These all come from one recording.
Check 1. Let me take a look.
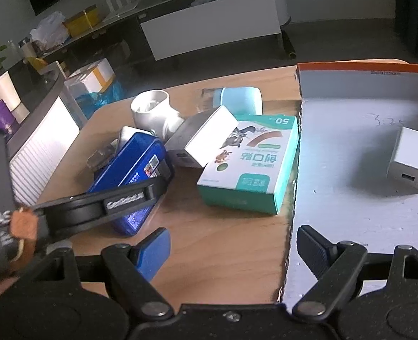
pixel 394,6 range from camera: 105.9 centimetres.
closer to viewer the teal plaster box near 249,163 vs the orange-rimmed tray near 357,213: The orange-rimmed tray.
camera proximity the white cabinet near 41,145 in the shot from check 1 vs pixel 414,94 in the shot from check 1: Pixel 414,94 in the shot from check 1.
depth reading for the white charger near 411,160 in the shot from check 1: 17.2 centimetres.
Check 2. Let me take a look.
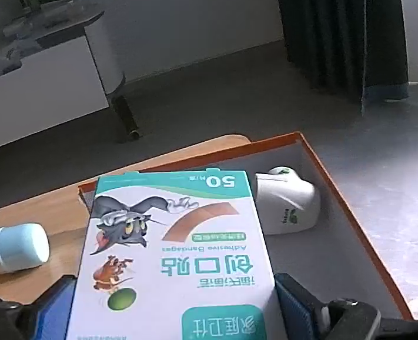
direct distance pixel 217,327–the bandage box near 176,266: 2.5 centimetres.
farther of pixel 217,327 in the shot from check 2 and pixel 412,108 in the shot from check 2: Pixel 412,108 in the shot from check 2.
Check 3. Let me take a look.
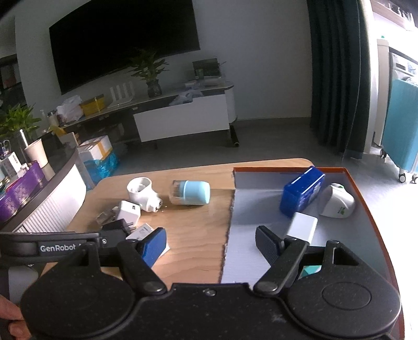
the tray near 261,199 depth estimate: 34.8 centimetres.
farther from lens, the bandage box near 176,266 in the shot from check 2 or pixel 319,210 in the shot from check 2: Pixel 319,210 in the shot from check 2.
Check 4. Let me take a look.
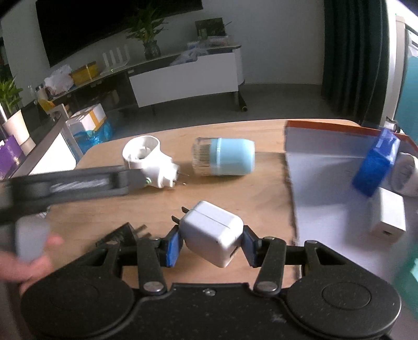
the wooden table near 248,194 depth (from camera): 21.5 centimetres.
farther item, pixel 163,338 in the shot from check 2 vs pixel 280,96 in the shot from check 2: Pixel 280,96 in the shot from check 2.
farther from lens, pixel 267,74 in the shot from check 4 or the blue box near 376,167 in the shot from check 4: Pixel 267,74 in the shot from check 4.
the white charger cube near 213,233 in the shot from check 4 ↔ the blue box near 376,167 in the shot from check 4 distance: 18.6 centimetres.
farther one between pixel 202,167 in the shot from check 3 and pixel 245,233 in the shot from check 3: Pixel 202,167 in the shot from check 3.
